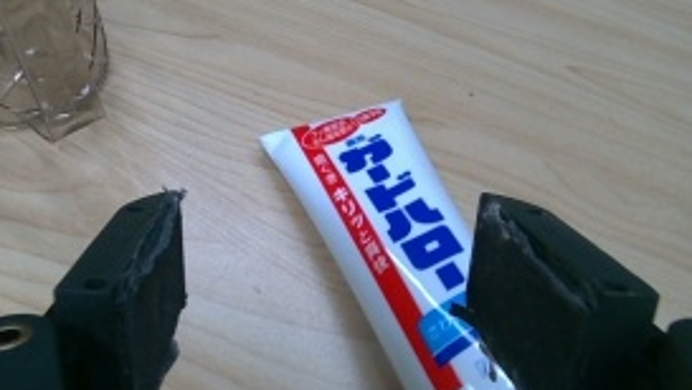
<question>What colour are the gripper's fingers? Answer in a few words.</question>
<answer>Black or very dark grey</answer>
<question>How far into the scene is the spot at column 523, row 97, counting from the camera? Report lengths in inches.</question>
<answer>10 inches</answer>
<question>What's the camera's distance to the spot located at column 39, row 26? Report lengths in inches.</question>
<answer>8 inches</answer>
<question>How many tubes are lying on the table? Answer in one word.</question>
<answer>One</answer>
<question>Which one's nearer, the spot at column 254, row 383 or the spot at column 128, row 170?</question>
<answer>the spot at column 254, row 383</answer>
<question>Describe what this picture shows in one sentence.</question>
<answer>A white tube with blue Japanese lettering and a red stripe lies on a light wooden table near two dark gripper fingers, with part of a clear container with thin wires around it at the upper left.</answer>
